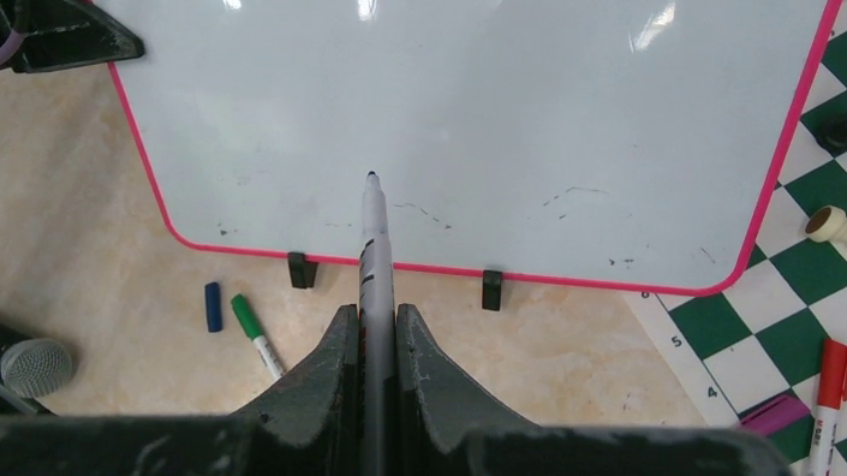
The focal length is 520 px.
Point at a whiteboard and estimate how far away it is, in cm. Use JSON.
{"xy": [556, 89], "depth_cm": 28.3}
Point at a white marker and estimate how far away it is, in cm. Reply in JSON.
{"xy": [376, 317], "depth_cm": 12.3}
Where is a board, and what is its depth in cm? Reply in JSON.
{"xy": [738, 338], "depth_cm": 33.7}
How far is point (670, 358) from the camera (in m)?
0.34
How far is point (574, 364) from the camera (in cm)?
36.1
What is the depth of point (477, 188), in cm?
33.0
